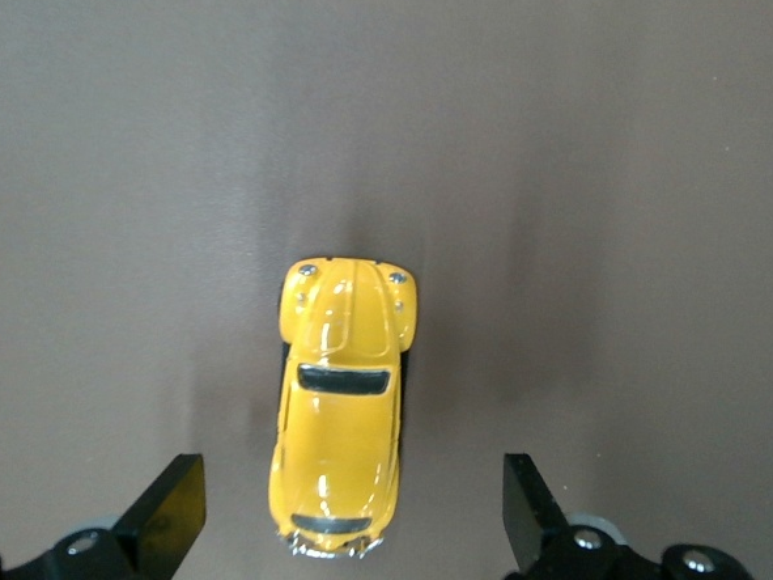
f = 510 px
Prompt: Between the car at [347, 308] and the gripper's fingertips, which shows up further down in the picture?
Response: The gripper's fingertips.

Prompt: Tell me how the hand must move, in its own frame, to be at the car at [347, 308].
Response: 0.1 in left, then 2.0 in up, then 0.3 in forward.

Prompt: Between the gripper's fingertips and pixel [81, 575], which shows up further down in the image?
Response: Pixel [81, 575].

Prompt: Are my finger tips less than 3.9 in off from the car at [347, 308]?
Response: Yes.

